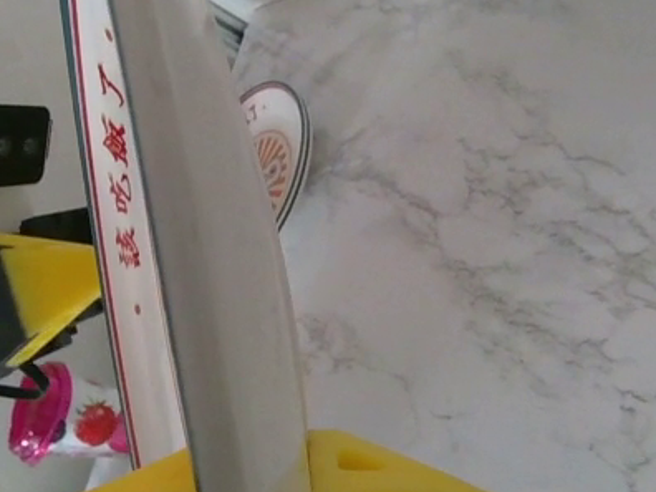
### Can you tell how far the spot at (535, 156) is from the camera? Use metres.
Estimated at 0.391 m.

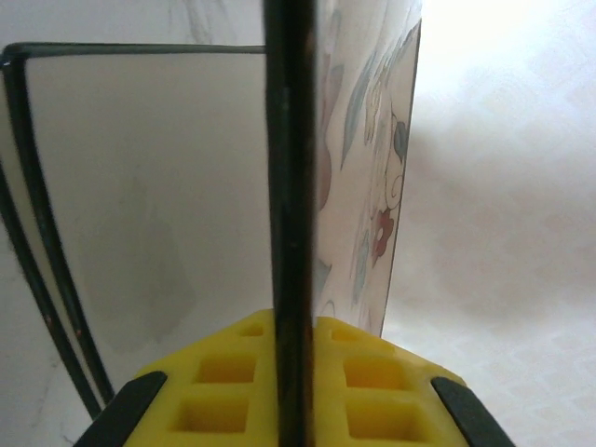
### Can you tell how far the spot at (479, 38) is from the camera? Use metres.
Estimated at 0.337 m.

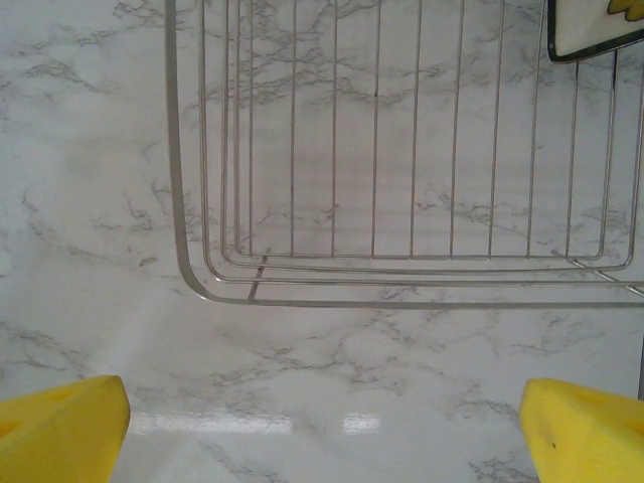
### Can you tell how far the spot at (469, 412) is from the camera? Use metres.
Estimated at 0.336 m.

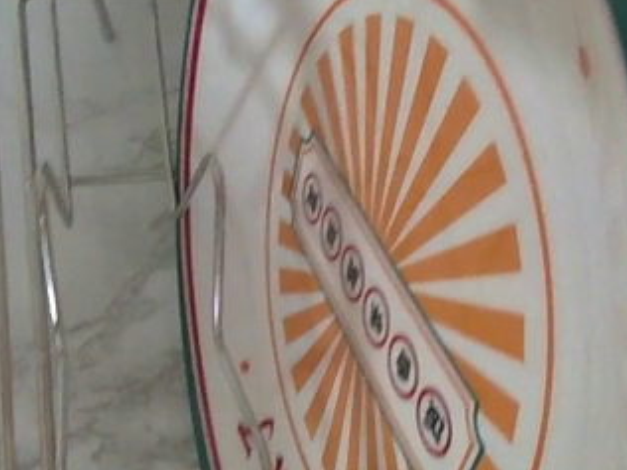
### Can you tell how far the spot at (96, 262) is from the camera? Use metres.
Estimated at 0.264 m.

